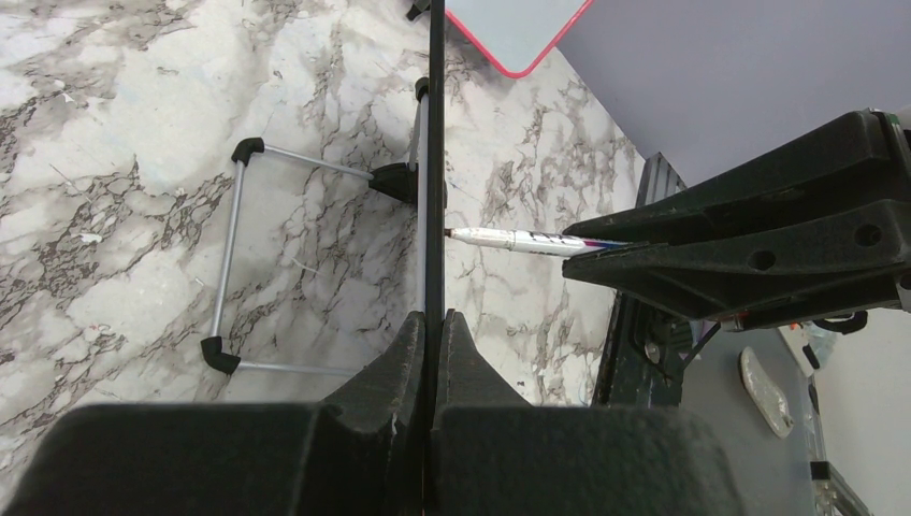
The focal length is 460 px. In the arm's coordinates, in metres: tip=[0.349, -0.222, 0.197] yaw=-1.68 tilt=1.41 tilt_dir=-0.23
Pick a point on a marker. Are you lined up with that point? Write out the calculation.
Marker: at (536, 242)
Where the gripper would land if lowered vertically: (267, 409)
Offset right in the picture ≈ 0.058 m
Offset up in the picture ≈ 0.054 m
Picture right, in the arm's axes = (cos(yaw), sin(yaw)) = (cos(-1.68), sin(-1.68)) = (-0.109, -0.994)
Picture up, in the arm's axes = (-sin(yaw), cos(yaw)) = (0.994, -0.109)
Move = offset right × picture right + offset up × picture up = 0.058 × (-0.109, -0.994) + 0.054 × (0.994, -0.109) = (0.047, -0.064) m
Goal = tip + move = (0.349, -0.222) + (0.047, -0.064) = (0.396, -0.286) m
Distance to move = √(0.047² + (-0.064)²) = 0.079 m
Lined up (within 0.02 m)? 0.079 ≥ 0.02, so no
